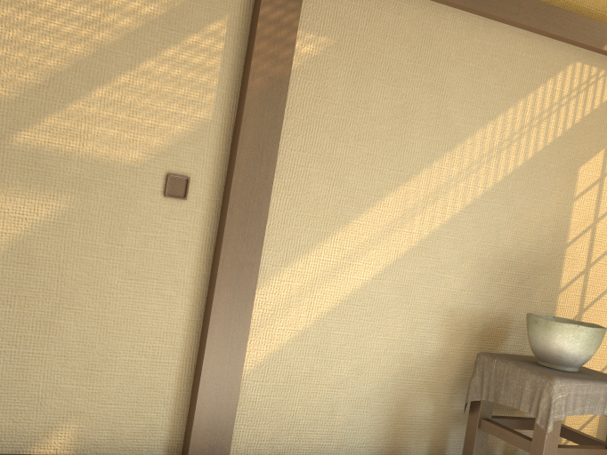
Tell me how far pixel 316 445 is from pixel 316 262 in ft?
2.82

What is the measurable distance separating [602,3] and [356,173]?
175 cm

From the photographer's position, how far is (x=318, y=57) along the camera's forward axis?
3.54 metres

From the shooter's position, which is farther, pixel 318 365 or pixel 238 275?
pixel 318 365

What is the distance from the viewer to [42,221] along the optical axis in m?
3.08

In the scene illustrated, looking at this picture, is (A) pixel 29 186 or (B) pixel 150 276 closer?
(A) pixel 29 186

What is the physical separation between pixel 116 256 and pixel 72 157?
1.43 feet

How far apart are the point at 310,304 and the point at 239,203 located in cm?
61

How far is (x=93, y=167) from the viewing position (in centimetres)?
315

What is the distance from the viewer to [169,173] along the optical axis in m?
3.28

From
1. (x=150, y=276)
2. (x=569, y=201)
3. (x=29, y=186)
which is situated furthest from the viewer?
(x=569, y=201)

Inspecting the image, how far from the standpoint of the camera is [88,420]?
3.22 metres

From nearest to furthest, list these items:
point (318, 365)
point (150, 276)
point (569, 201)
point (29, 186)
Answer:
1. point (29, 186)
2. point (150, 276)
3. point (318, 365)
4. point (569, 201)

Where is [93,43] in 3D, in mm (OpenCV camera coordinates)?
(-838, -731, 3108)

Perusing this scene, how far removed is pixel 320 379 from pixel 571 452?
3.75 feet

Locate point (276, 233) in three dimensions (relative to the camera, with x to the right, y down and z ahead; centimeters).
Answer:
(-12, 3, 352)

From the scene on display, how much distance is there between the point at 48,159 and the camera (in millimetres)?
3068

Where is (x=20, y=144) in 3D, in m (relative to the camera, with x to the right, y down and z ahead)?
(-1.09, -0.32, 3.02)

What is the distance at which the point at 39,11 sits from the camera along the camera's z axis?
301 cm

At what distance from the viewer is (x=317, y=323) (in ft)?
11.9

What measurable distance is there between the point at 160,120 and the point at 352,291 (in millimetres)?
1202

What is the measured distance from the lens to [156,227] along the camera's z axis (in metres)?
3.28

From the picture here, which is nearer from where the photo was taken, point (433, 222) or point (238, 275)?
point (238, 275)
